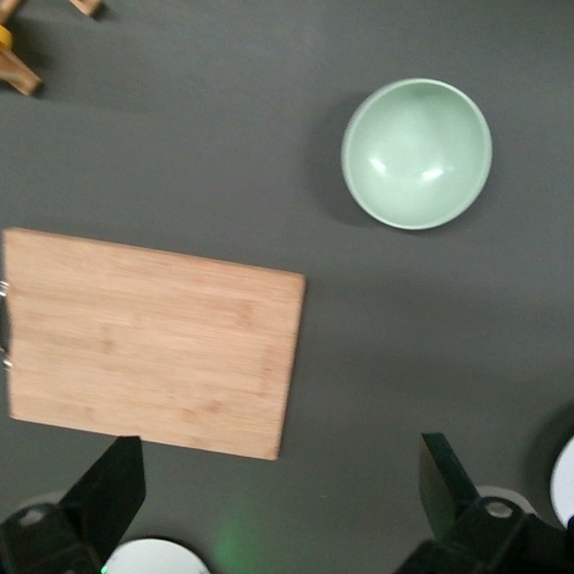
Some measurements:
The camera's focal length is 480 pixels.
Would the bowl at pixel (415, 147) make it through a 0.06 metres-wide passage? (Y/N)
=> N
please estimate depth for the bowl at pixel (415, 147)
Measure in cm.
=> Approximately 47.9 centimetres
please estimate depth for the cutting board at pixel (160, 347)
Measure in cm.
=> Approximately 54.6 centimetres
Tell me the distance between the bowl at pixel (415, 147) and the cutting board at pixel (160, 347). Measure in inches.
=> Approximately 14.1 inches
